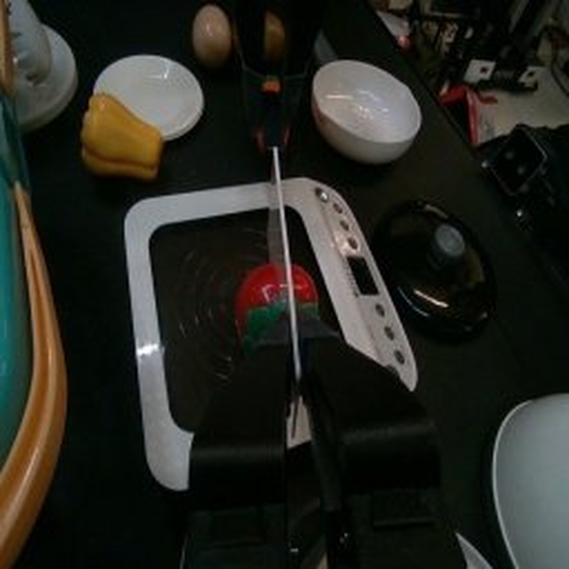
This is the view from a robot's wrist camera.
The black pot lid near (434, 258) vs pixel (492, 210): is the first one farther from the camera? Write 1 for yes and 0 for no.
Answer:
0
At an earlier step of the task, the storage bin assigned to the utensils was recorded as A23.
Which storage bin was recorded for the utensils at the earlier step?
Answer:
Bin A23
Under 200 mm from the camera, the yellow pepper near (125, 134)? Write 1 for yes and 0 for no.
Answer:
0
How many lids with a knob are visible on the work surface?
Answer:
One lid
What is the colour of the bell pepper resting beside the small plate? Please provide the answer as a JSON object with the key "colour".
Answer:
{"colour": "yellow"}
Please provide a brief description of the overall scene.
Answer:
A dark work surface holds a flat cooking appliance with a white frame and a row of buttons, and a red and green object lies on it beneath a long thin blade and black gripper parts. Around the appliance are a yellow bell pepper, a small white plate, an egg, a white bowl and a black lid.
